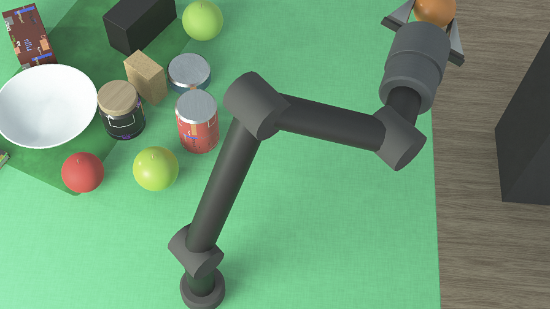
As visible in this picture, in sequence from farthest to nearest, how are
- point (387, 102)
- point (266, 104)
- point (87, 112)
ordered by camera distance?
point (87, 112)
point (387, 102)
point (266, 104)

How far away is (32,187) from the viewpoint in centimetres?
121.9

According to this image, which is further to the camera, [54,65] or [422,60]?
[54,65]

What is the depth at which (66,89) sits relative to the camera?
4.324ft

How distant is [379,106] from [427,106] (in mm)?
460

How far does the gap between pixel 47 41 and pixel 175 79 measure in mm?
252

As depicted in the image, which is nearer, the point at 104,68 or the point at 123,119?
the point at 123,119

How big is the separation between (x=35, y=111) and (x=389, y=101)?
2.449ft

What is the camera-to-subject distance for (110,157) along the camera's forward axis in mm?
1255

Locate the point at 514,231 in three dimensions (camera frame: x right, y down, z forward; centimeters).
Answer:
(74.9, 24.1, 213.4)

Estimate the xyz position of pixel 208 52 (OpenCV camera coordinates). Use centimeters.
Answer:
(-13.6, -20.8, 138.7)

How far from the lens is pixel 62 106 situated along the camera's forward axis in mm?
1303

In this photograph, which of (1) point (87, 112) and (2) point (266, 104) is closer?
(2) point (266, 104)

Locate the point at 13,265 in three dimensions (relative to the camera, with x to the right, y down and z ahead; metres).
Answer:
(-0.439, 0.186, 1.144)

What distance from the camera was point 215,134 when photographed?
48.72 inches

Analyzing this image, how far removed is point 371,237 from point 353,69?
36.8 cm

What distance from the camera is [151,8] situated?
4.366 ft

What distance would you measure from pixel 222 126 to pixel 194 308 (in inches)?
14.30

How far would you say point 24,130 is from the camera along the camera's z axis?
1.27 metres

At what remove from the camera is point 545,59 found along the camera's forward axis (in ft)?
6.26

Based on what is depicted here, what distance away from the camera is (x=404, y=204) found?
122.3 centimetres

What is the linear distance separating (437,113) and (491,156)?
0.23 metres

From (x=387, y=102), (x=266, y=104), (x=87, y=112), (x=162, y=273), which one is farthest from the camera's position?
(x=87, y=112)
